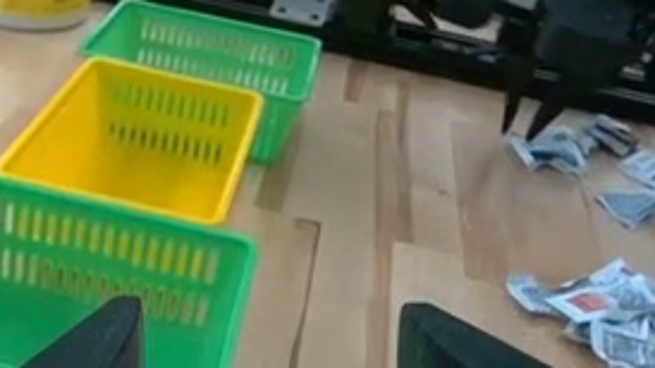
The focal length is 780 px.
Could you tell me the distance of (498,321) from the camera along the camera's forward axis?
440 millimetres

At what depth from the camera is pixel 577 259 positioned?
0.512 m

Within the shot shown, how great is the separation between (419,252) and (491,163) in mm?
149

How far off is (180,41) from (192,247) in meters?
0.276

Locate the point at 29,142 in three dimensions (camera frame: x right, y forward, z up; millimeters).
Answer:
(-153, 382, 22)

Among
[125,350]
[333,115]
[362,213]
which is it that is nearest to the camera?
[125,350]

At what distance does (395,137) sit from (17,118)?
27.7cm

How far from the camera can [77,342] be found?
8.5 cm

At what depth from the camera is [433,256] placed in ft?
1.566

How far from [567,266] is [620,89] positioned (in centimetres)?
29.7

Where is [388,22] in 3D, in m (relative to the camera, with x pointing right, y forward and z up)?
(0.052, 0.719, 0.146)

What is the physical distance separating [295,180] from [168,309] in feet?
0.573

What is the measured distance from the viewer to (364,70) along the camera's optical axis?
69.9 centimetres

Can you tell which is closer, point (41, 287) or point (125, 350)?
point (125, 350)

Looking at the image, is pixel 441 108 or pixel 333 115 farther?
pixel 441 108

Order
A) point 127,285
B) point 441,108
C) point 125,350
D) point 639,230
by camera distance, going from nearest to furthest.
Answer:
point 125,350, point 127,285, point 639,230, point 441,108

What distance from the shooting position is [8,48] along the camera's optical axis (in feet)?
1.916

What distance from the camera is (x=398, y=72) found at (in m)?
0.715

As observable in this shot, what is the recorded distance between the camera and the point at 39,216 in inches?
13.56

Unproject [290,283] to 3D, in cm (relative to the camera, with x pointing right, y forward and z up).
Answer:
(-2.2, 42.4, -5.4)

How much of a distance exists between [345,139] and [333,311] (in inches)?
7.65

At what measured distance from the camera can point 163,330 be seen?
0.362 metres
